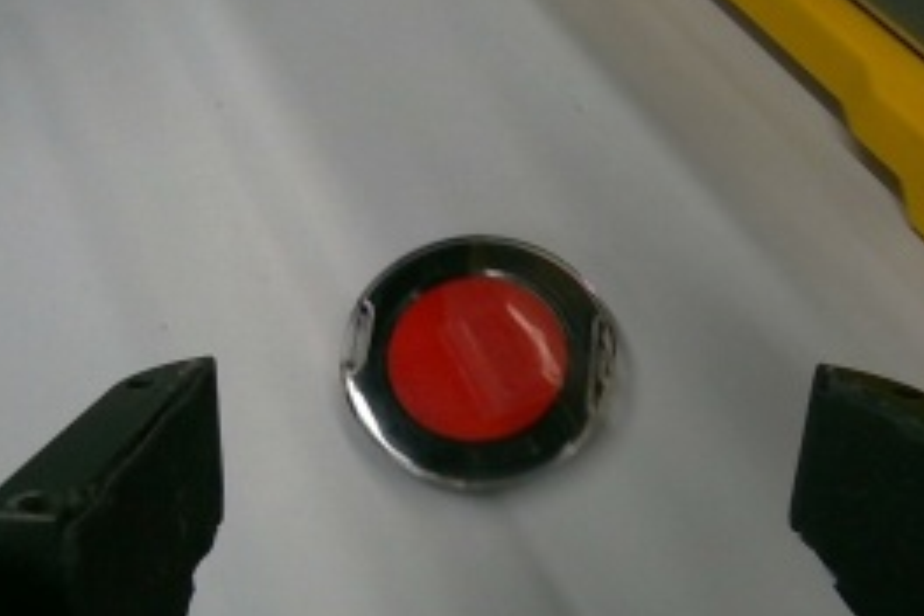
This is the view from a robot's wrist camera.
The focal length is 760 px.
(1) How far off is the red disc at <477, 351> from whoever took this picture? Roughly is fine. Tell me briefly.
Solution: Looks like 0.17m.
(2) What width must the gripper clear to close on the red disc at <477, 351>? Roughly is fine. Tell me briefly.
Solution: My estimate is 0.04m.
